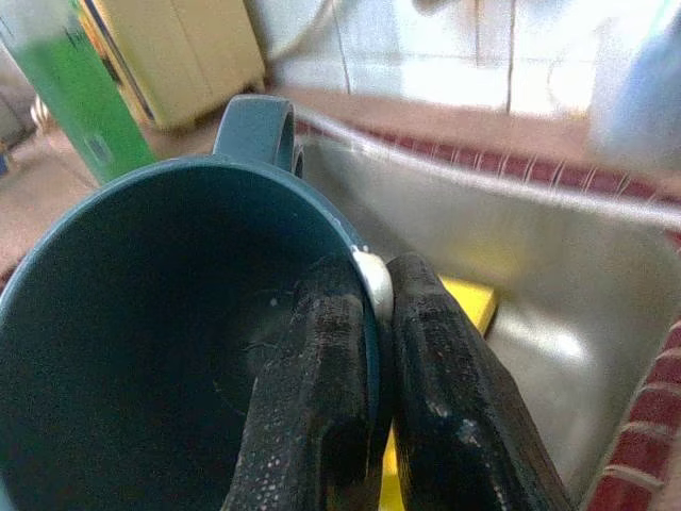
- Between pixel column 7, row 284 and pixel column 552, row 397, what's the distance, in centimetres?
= 33
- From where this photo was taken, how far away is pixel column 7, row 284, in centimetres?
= 7
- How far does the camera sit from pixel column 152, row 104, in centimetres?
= 43
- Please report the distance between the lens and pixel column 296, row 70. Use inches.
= 20
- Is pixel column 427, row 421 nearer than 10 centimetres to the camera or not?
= Yep.
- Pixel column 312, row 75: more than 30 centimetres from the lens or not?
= Yep.
